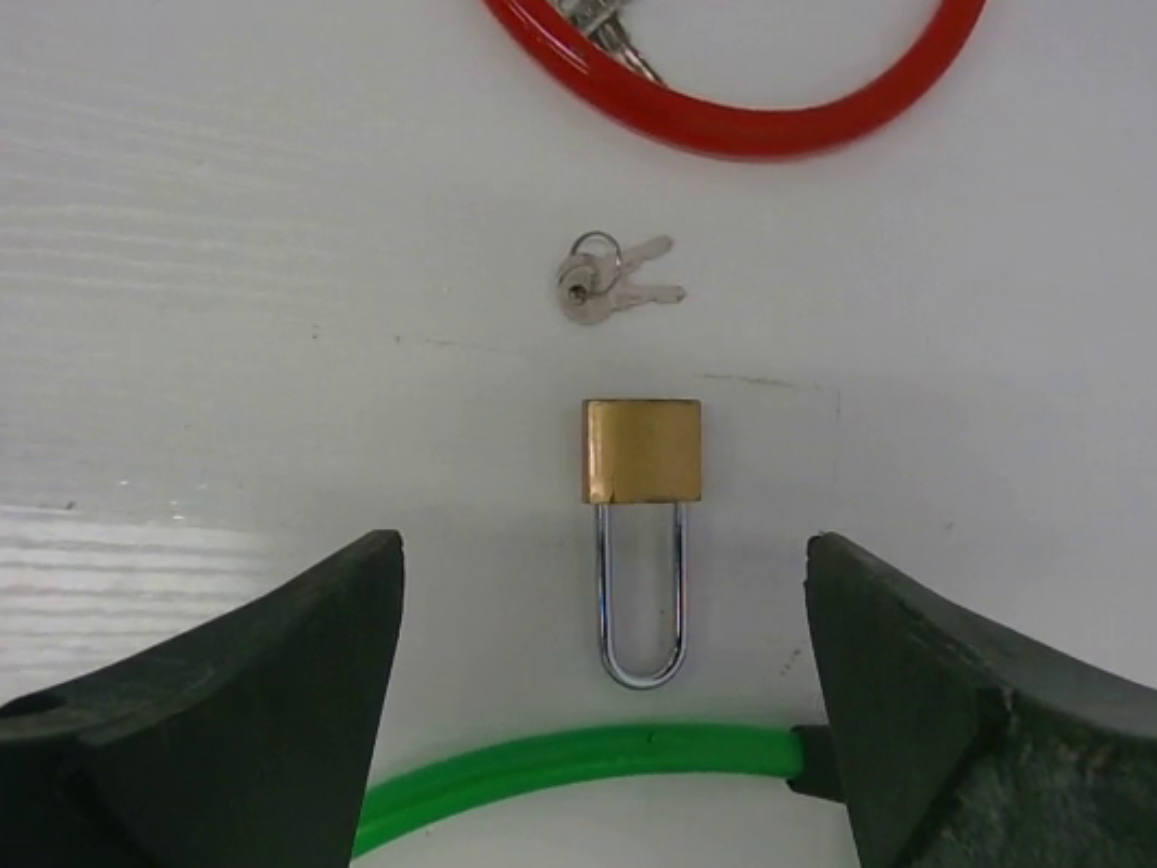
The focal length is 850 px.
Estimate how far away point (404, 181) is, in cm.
21.1
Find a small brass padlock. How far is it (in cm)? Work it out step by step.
Position in the image: (639, 441)
Edge pixels: (643, 400), (643, 688)
Size in the image = 688 - 400 = 288 px
True size: about 7.3 cm
Depth = focal length * true size / size in the image = 850 * 7.3 / 288 = 21.5 cm
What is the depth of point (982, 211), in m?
0.257
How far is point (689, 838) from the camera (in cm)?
22.0
